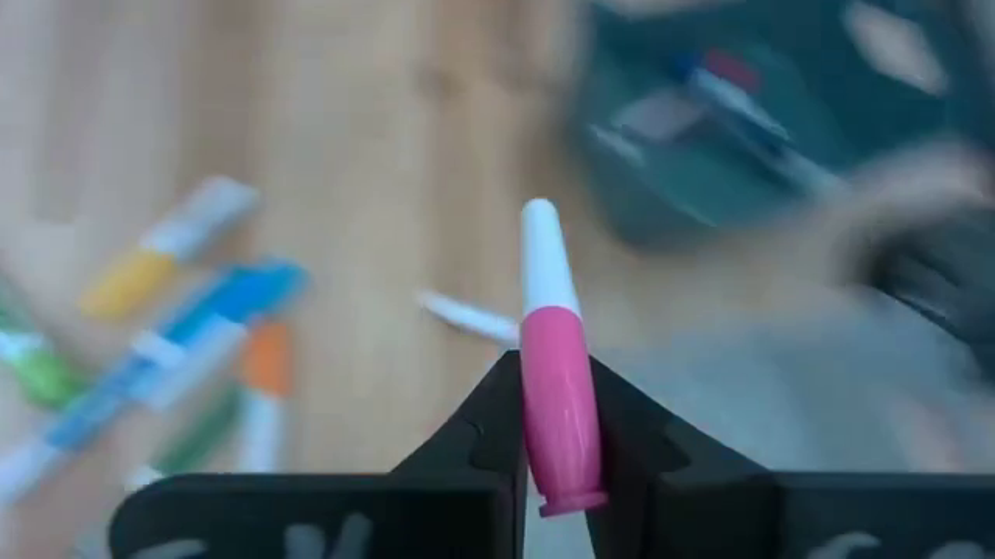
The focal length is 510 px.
Turning the picture a quarter turn counterclockwise, is the white cap near [562, 295] then above or below the orange cap near [268, 348]?
1: above
2: below
1
If a plate must go to the right of both the orange cap near [268, 348] and the white cap near [562, 295] in the image, which one must it go beside, the orange cap near [268, 348] or the white cap near [562, 295]?
1: the white cap
2: the orange cap
1
